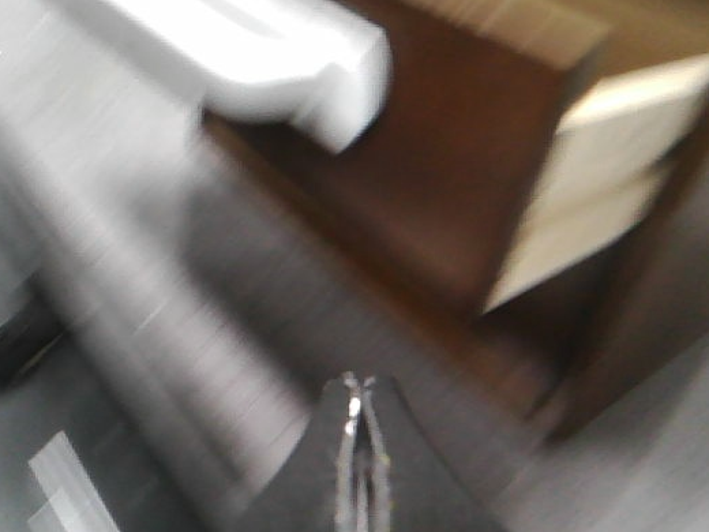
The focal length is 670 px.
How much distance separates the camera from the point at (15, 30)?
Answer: Depth: 644 millimetres.
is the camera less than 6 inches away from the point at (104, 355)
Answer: No.
